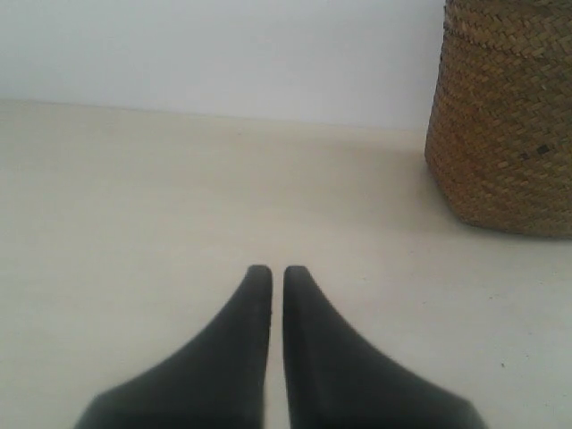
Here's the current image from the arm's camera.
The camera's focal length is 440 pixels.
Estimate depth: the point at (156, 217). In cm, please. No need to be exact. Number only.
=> 46
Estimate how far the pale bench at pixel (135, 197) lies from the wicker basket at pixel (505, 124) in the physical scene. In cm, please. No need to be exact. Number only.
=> 38
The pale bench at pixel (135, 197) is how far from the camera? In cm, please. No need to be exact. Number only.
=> 49
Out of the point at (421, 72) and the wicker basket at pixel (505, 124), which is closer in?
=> wicker basket at pixel (505, 124)
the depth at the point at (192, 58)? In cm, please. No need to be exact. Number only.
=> 64
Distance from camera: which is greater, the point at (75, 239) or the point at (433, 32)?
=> point at (433, 32)
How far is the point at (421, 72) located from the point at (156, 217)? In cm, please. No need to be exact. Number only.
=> 42
